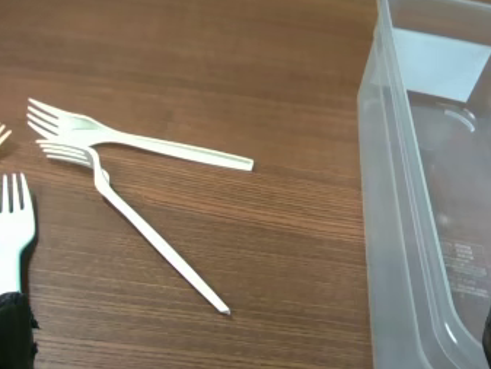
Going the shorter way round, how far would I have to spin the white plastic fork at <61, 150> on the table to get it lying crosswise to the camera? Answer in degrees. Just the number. 35
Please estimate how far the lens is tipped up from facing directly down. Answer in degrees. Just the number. 45
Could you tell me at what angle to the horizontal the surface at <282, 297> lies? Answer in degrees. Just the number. 0
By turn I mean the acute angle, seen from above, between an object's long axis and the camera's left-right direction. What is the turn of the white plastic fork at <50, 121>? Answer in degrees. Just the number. 15
